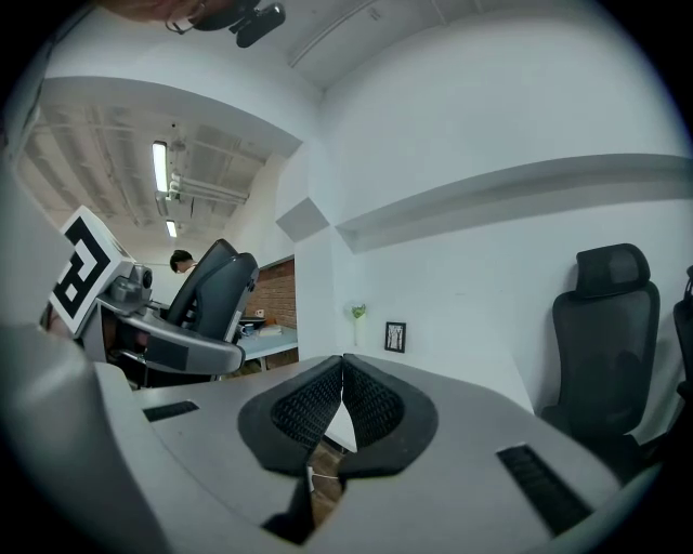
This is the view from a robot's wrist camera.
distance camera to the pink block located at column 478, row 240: not visible
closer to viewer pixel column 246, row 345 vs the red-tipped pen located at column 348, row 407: not in this picture
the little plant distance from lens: 87 centimetres
